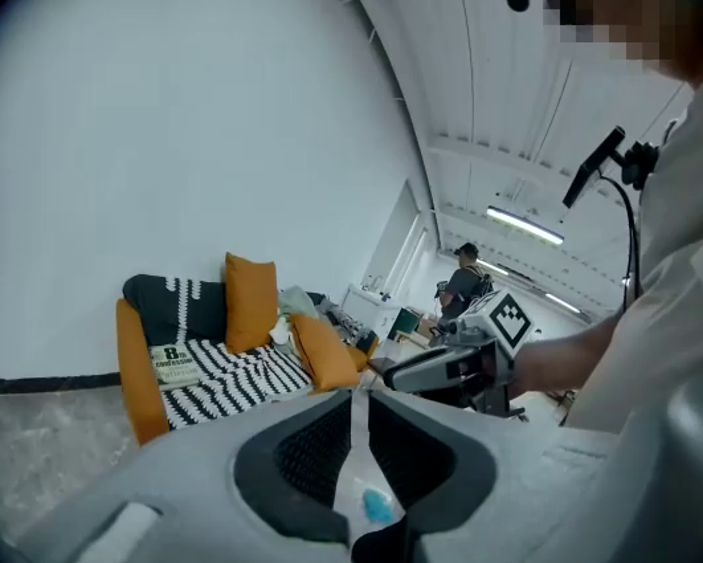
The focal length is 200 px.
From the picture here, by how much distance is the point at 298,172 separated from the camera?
119.4cm

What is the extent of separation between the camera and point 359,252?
2219 millimetres

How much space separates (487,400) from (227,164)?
1236mm

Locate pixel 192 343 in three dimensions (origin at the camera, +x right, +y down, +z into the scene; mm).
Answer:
(-807, 297, 848)

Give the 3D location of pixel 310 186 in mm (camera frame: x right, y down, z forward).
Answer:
(-288, -658, 1317)

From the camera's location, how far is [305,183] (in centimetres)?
127.2

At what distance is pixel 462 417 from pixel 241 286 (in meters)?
1.065

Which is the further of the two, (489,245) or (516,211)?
(489,245)

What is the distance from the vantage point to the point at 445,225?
4.353 meters

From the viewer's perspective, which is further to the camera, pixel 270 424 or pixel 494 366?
pixel 494 366

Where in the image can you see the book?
(175, 362)

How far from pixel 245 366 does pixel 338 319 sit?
1.025 meters

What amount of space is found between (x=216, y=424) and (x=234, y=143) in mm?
1174

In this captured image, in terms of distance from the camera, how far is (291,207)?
1.269m

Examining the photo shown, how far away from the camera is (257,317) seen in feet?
3.383

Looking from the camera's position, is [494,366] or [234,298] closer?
[494,366]

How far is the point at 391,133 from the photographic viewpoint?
175.3cm

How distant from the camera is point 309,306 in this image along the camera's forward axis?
1430 millimetres
